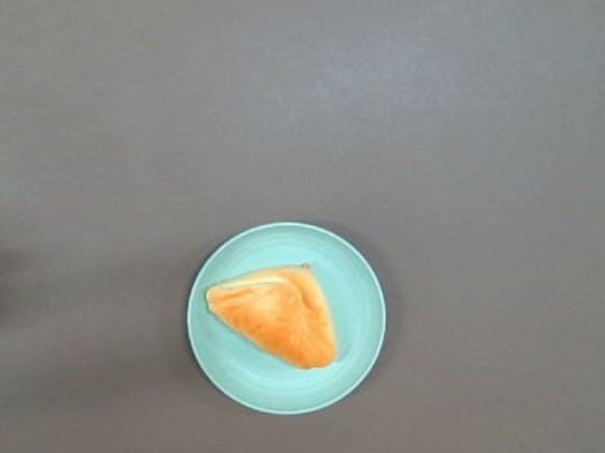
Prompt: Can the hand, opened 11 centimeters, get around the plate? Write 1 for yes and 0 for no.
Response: 0

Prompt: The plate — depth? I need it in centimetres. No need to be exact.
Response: approx. 65 centimeters

